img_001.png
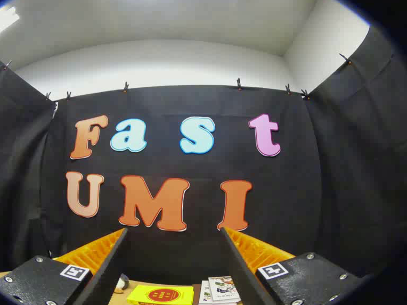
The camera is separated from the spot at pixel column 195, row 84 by 105.7cm.
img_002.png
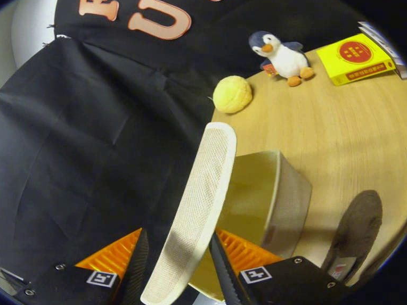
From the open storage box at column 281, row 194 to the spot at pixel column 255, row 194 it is 3.6cm.
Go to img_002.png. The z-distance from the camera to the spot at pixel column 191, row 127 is 108.4cm.
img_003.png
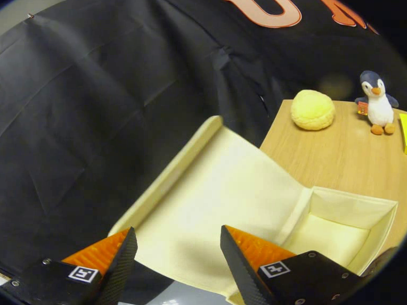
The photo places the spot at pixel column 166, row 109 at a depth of 74.2cm.
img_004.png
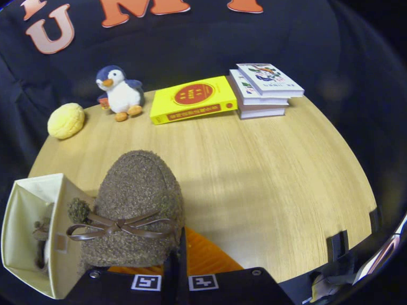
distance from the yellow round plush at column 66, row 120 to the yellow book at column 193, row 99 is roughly 46.8cm
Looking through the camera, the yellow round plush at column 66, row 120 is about 48.4cm away.
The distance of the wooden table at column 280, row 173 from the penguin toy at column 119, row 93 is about 56.1cm.
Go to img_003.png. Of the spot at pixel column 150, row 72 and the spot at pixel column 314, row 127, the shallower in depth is the spot at pixel column 314, row 127.
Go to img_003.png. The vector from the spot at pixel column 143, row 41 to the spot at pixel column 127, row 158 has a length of 64.0cm.
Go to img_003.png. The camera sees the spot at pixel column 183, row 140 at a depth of 81.3cm.
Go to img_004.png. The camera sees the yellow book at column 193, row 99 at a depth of 51.3cm.
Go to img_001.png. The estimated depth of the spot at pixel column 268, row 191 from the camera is 81.4cm.
